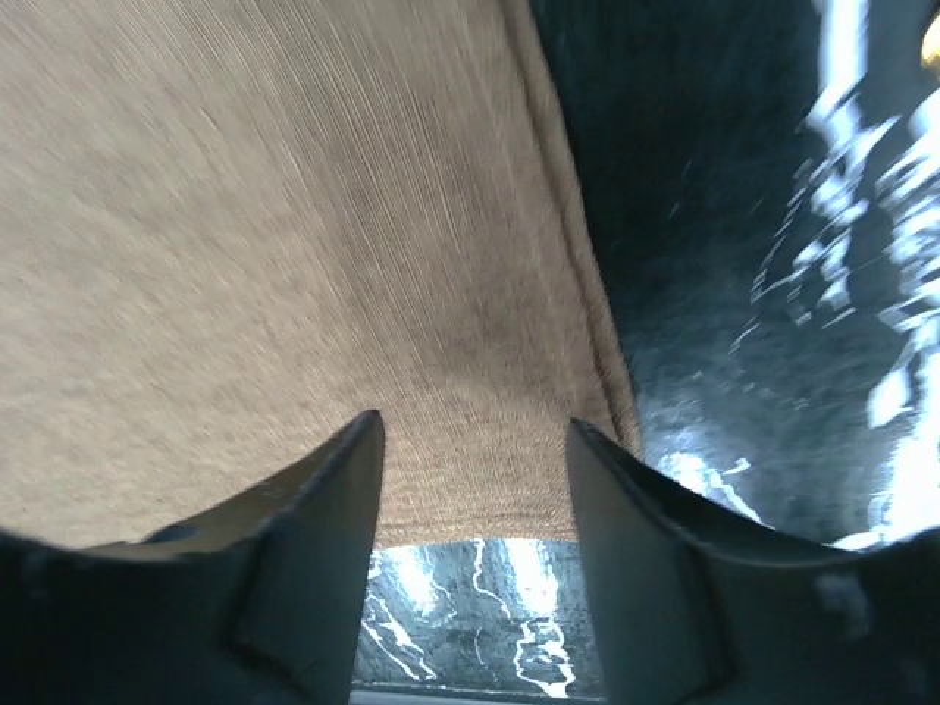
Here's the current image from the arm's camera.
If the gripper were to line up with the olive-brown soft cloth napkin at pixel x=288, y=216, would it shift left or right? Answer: left
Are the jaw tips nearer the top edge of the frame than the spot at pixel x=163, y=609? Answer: yes
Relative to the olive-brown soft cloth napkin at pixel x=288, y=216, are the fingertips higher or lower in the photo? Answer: lower
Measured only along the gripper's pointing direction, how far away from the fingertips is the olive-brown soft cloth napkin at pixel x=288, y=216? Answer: 4.4cm
